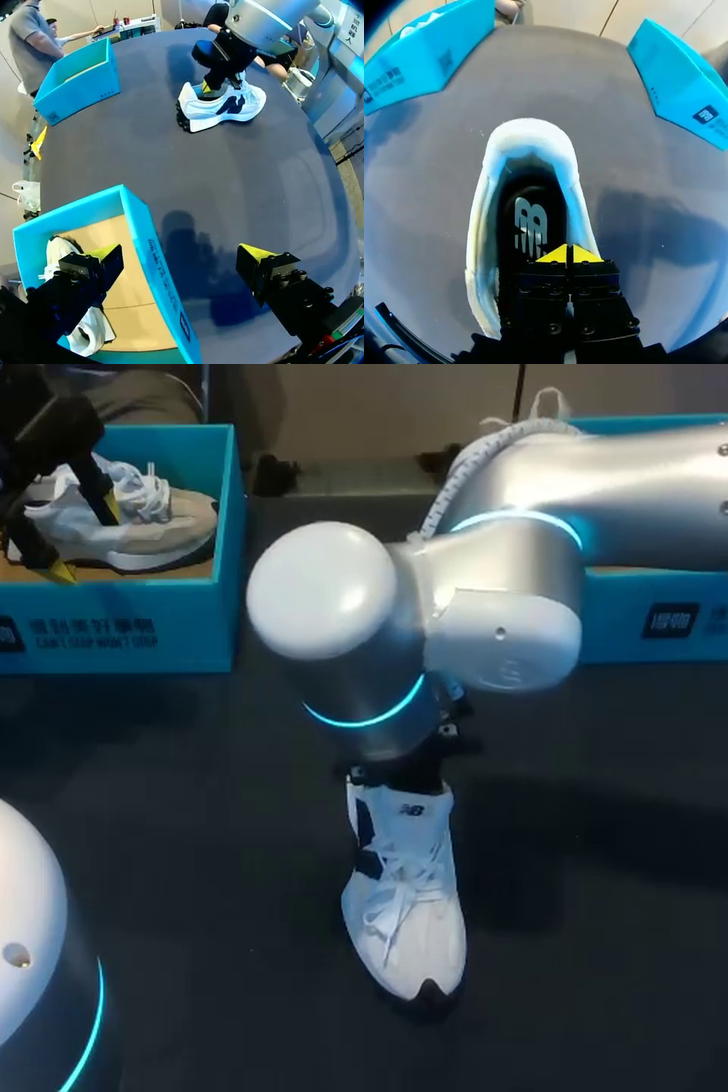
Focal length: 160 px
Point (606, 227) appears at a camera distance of 178mm.
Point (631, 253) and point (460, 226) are 214mm apart.
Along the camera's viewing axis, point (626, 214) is 184mm out.
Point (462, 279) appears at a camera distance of 145mm.
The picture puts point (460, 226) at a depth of 162mm.
